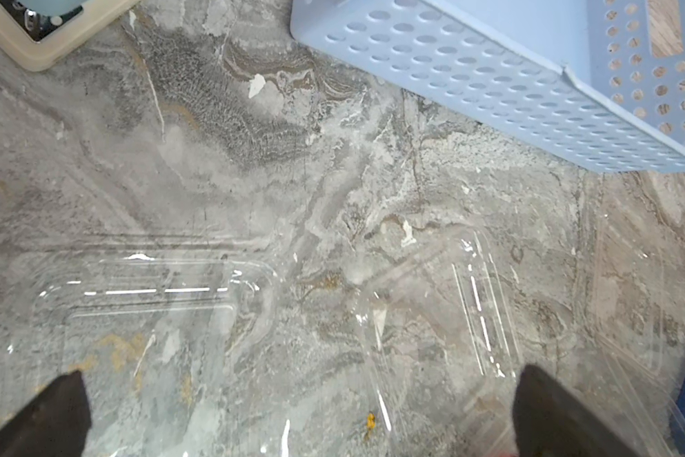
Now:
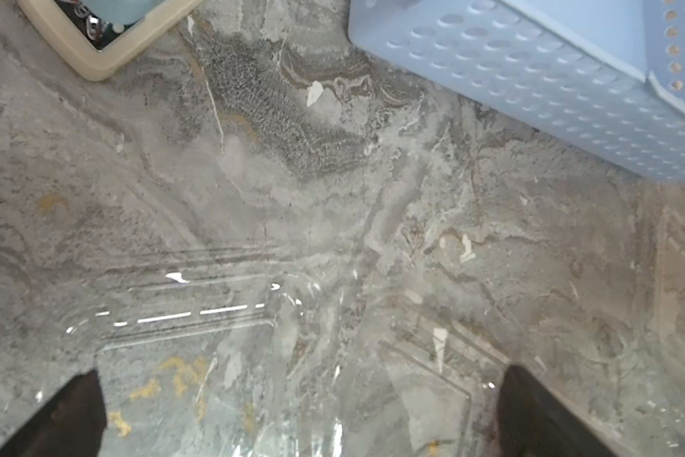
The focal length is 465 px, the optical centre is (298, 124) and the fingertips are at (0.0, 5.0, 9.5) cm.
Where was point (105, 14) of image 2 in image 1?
[35, 6]
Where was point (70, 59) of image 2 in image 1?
[9, 50]
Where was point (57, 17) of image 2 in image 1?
out of view
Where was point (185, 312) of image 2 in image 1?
[124, 291]
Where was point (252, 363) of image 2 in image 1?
[191, 340]
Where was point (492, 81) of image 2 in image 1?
[428, 75]
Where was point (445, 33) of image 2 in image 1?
[376, 28]
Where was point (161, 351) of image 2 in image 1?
[99, 327]
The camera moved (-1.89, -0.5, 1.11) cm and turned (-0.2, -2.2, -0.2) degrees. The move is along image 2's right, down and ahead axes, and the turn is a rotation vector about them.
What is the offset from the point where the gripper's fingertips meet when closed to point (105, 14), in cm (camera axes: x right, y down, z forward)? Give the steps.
Match in image 1: (35, 6)
Lens distortion: small
With the camera's turn undone = (35, 6) rotated by (0.2, 2.2, 0.2) degrees = (58, 6)
Parallax in x = 58 - 105 = -47 px
Pixels from centre = 58 - 298 = -240 px
Depth = (focal length · move right - pixels from centre · move ahead) / parallax = (465 · (-1.89) - (-240) · 1.11) / (-47) = (-878.85 - (-266.4)) / (-47) = -612.45 / (-47) = 13.0 cm
Right of the camera ≈ -5.4 cm
Down from the camera ≈ -2.9 cm
Offset = (right, down, depth) - fingertips = (-5.4, -2.9, 13.0) - (0.0, 5.0, 9.5) = (-5.4, -7.9, 3.5) cm
Between the fingers? no
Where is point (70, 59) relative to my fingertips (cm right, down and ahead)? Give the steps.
Match in image 1: (9, 50)
Lens distortion: small
With the camera's turn undone = (9, 50) rotated by (0.2, 2.2, 0.2) degrees = (33, 49)
Parallax in x = 33 - 70 = -37 px
Pixels from centre = 33 - 298 = -265 px
Depth = (focal length · move right - pixels from centre · move ahead) / parallax = (465 · (-1.89) - (-265) · 1.11) / (-37) = (-878.85 - (-294.15)) / (-37) = -584.7 / (-37) = 15.8 cm
Right of the camera = (x - centre x) · depth / focal length = (70 - 298) · 15.8 / 465 = -7.7 cm
Down from the camera = (y - centre y) · depth / focal length = (59 - 124) · 15.8 / 465 = -2.2 cm
Offset = (right, down, depth) - fingertips = (-7.7, -2.2, 15.8) - (0.0, 5.0, 9.5) = (-7.7, -7.2, 6.3) cm
Between the fingers? no
